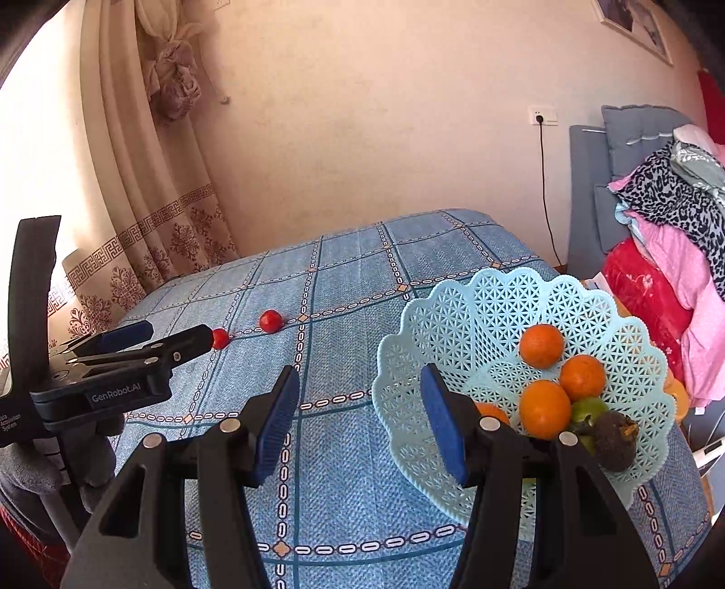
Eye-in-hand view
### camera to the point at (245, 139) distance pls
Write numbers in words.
ninety-six centimetres

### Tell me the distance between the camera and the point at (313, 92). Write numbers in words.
eighty-seven centimetres

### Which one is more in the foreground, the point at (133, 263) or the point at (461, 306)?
the point at (461, 306)

